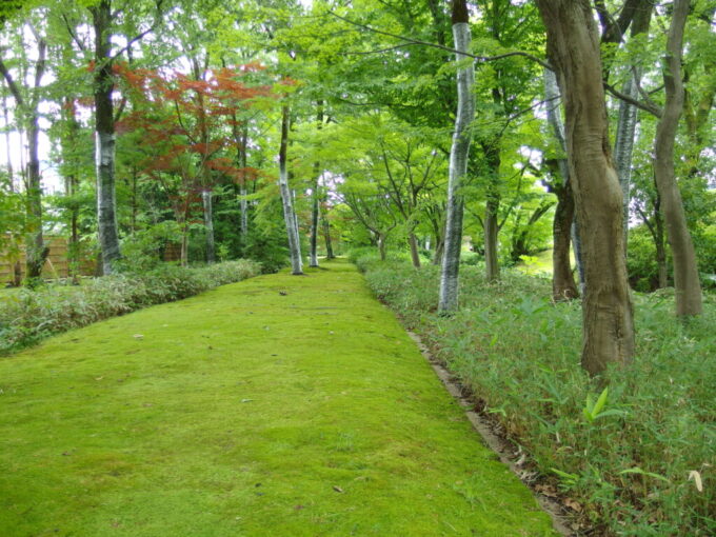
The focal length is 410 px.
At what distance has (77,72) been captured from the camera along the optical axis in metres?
7.31

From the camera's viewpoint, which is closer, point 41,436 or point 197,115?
point 41,436

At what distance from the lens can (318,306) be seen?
6.69m

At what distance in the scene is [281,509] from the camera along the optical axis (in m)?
1.61

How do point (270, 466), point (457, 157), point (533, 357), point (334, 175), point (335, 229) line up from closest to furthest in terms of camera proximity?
point (270, 466) < point (533, 357) < point (457, 157) < point (334, 175) < point (335, 229)

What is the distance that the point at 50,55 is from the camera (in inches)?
531

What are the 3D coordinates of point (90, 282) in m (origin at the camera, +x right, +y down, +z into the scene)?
(-4.34, 0.23, 6.65)

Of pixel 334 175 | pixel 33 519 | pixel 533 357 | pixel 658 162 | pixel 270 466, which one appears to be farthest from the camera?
pixel 334 175

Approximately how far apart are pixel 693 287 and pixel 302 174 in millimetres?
10352

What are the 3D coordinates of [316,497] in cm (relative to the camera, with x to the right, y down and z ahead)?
(-17, 95, 170)

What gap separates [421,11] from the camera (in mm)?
7230

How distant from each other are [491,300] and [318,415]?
151 inches

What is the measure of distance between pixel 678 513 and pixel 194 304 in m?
6.76

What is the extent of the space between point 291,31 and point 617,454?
22.2 feet

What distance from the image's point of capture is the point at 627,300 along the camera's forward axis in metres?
2.56

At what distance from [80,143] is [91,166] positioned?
74 centimetres

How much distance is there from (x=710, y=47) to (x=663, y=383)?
14.1 feet

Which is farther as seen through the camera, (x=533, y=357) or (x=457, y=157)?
(x=457, y=157)

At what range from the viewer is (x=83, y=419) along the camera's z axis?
7.86ft

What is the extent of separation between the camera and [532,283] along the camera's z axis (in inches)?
301

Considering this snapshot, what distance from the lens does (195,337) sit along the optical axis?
448 centimetres

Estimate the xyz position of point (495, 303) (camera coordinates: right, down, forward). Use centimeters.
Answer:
(174, 45, 519)

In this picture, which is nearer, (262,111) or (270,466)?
(270,466)
